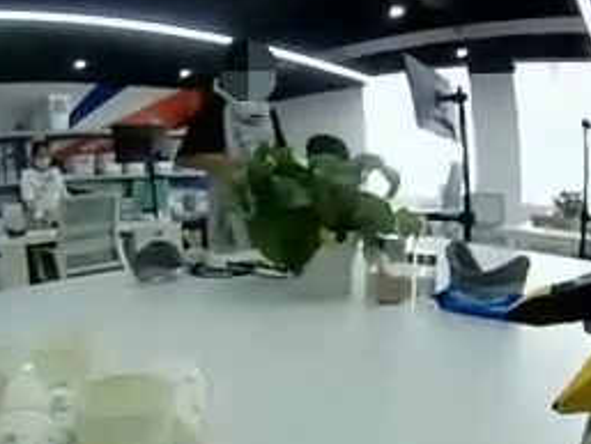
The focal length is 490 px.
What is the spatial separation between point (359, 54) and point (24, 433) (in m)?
6.16

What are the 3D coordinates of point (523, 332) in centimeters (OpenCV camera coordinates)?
(38.8, 15.4, 73.4)

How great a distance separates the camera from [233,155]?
6.163ft

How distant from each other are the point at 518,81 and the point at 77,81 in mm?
5532

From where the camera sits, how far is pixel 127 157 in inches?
164.94

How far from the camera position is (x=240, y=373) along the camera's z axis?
54.3 centimetres

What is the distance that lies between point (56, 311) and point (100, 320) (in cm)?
12.9

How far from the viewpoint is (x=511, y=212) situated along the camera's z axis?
5439 millimetres

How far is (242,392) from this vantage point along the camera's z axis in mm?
490

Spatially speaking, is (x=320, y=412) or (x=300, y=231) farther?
(x=300, y=231)

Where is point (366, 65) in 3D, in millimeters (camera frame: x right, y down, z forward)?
(1042, -2093, 6292)

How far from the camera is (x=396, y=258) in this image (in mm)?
929

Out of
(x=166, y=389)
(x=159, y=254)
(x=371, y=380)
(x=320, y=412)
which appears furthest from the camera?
(x=159, y=254)

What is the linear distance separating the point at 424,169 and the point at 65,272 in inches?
167.50

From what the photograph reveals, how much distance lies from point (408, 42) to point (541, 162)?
2.01 metres

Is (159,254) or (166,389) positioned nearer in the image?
(166,389)

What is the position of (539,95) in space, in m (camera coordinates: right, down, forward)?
(3.036, -1.640, 5.279)

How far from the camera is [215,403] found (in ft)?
1.51

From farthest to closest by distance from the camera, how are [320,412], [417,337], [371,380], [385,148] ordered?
1. [385,148]
2. [417,337]
3. [371,380]
4. [320,412]

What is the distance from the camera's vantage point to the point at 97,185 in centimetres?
532.5

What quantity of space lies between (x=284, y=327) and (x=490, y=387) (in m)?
0.34

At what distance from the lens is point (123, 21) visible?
4084mm
